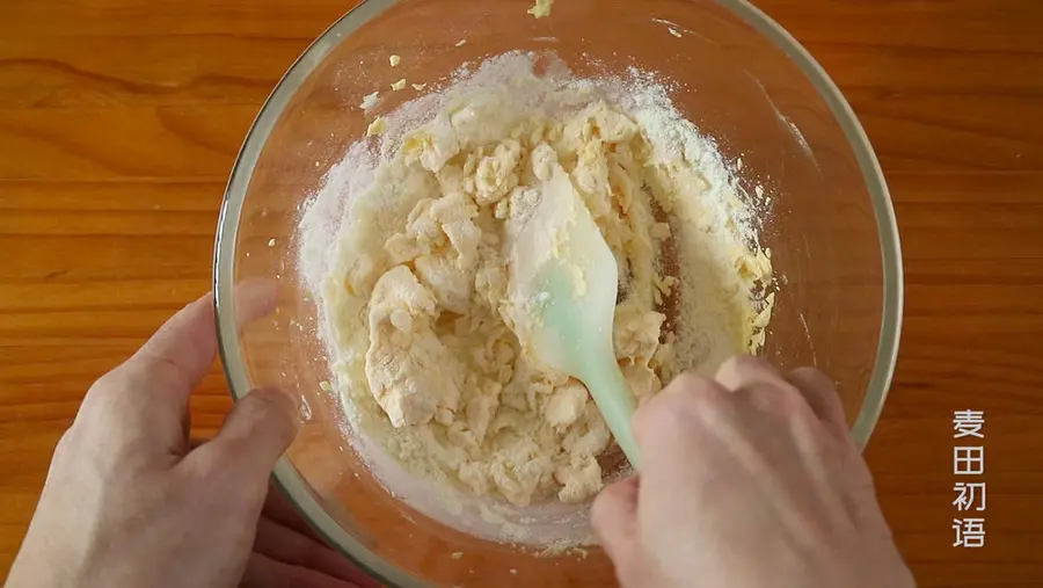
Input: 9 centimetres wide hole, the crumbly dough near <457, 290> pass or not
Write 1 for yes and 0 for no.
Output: 0
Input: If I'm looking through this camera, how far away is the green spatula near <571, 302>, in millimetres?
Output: In this image, the depth of the green spatula near <571, 302> is roughly 461 millimetres.
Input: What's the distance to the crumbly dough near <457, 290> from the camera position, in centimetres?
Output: The camera is separated from the crumbly dough near <457, 290> by 46.9 centimetres.
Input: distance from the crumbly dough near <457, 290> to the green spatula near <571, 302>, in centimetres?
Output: The distance separating the crumbly dough near <457, 290> and the green spatula near <571, 302> is roughly 4.2 centimetres.
